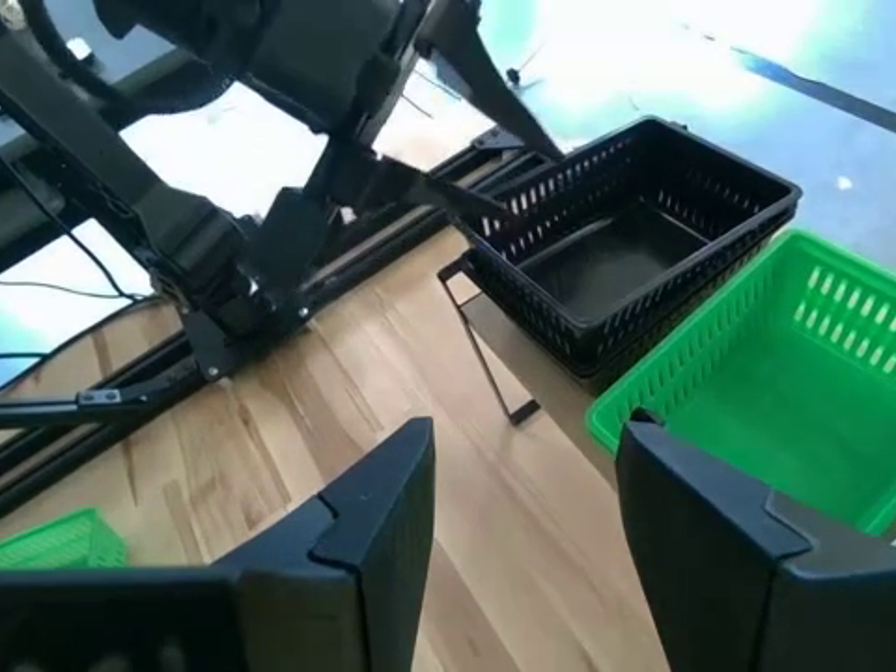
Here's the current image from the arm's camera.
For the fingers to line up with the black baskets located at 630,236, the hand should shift 9.7 cm to the right.
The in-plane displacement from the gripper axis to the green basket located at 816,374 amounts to 17.4 cm to the right and 7.5 cm down.
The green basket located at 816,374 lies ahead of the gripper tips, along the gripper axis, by 19.8 cm.
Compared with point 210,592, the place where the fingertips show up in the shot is higher.
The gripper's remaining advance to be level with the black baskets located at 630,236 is 31.1 cm.
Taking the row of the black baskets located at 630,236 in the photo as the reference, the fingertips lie below it.
